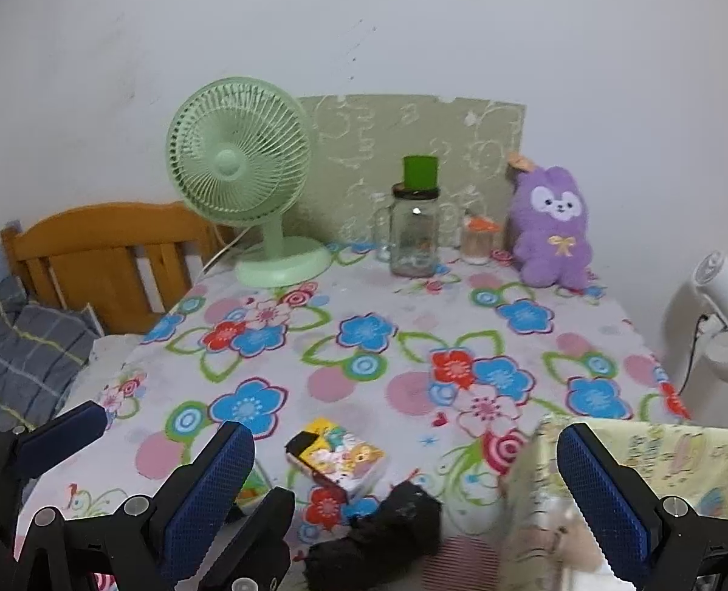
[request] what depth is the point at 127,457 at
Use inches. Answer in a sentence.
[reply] From where the picture was taken, the point at 127,457 is about 12 inches away.
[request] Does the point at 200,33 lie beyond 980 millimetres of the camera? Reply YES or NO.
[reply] NO
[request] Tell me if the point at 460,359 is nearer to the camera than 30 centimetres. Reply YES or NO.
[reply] NO
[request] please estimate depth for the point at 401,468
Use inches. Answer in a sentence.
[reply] The camera is separated from the point at 401,468 by 11 inches.
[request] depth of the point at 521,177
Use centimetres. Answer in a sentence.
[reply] Looking through the camera, the point at 521,177 is about 58 centimetres away.
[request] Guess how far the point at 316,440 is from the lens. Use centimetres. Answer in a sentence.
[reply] The point at 316,440 sits 29 centimetres from the camera.
